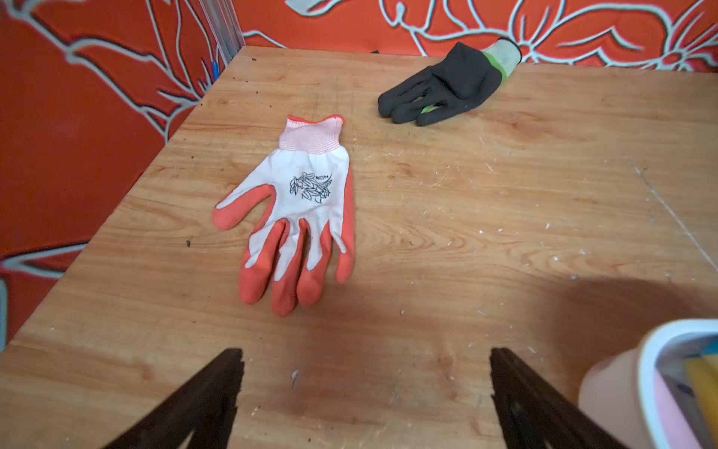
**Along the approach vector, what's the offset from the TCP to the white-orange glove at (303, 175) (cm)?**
17.7 cm

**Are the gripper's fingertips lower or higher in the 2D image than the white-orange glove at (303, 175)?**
lower

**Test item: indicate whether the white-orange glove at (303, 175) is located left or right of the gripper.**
left

